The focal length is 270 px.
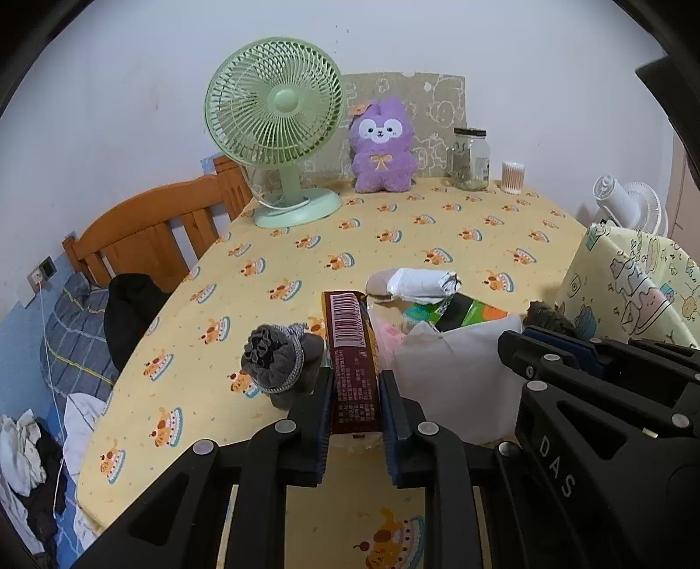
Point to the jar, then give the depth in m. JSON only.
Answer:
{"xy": [470, 158], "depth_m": 0.464}

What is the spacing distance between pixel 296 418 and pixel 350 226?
14.12 inches

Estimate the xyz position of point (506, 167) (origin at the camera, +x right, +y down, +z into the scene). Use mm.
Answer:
(342, -309, 471)

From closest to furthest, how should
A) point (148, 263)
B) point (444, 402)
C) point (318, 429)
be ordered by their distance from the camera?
point (318, 429) → point (444, 402) → point (148, 263)

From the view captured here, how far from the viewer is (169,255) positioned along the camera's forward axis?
27.83 inches

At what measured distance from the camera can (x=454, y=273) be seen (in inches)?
7.72

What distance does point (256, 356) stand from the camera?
151mm

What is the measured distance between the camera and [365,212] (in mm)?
443

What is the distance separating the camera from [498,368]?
0.417ft

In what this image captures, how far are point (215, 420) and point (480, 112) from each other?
76.7 cm

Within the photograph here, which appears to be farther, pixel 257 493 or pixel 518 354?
pixel 518 354

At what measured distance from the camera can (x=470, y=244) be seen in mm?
328

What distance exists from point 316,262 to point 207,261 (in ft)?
0.642

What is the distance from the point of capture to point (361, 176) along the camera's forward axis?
1.701 ft

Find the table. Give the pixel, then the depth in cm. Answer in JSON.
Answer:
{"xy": [394, 228], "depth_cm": 38.3}

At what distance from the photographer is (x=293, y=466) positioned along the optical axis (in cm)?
6.6

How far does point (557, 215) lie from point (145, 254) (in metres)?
1.133

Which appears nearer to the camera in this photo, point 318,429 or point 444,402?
point 318,429

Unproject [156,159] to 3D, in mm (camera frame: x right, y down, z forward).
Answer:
(-553, -414, 523)

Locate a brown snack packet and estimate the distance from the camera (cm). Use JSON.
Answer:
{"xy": [352, 363], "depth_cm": 11.3}
